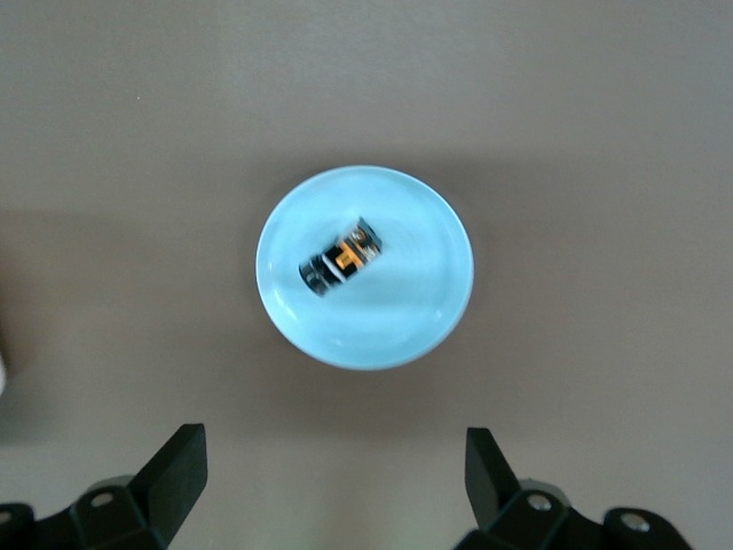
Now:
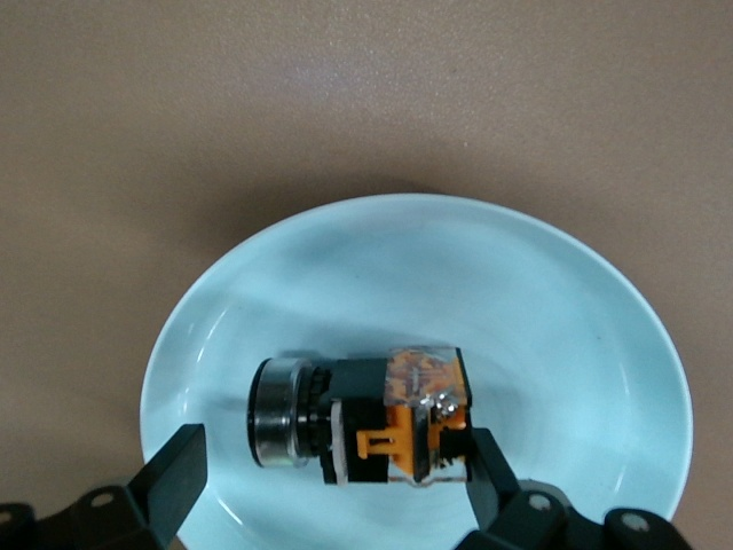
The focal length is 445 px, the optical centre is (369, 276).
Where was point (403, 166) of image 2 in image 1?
[320, 163]
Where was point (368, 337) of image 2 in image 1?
[333, 233]
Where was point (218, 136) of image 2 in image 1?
[250, 178]
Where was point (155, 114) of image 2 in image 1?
[225, 178]
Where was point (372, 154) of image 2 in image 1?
[307, 163]
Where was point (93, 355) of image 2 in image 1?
[231, 282]
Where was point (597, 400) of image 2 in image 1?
[430, 225]
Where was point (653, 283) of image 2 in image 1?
[431, 171]
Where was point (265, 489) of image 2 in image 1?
[318, 315]
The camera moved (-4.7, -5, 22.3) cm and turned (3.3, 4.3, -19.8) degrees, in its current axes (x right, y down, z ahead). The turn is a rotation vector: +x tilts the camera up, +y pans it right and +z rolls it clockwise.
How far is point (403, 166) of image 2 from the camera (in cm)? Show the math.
In image 1: (320, 163)
Lens distortion: small
Without the rotation = (320, 163) rotated by (-3.3, -4.3, 19.8) degrees = (324, 173)
Parallax in x = 324 - 403 = -79 px
Pixels from centre = 324 - 369 = -45 px
Depth = (focal length * move right - pixels from centre * move ahead) / parallax = (445 * (-4.7) - (-45) * 22.3) / (-79) = (-2091.5 - (-1003.5)) / (-79) = -1088 / (-79) = 13.8 cm
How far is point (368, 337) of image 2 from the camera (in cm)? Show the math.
In image 1: (333, 233)
Lens distortion: small
Without the rotation = (333, 233) rotated by (-3.3, -4.3, 19.8) degrees = (312, 243)
Parallax in y = 243 - 337 = -94 px
Pixels from centre = 243 - 276 = -33 px
Depth = (focal length * move down - pixels from centre * move ahead) / parallax = (445 * (-5) - (-33) * 22.3) / (-94) = (-2225 - (-735.9)) / (-94) = -1489.1 / (-94) = 15.8 cm
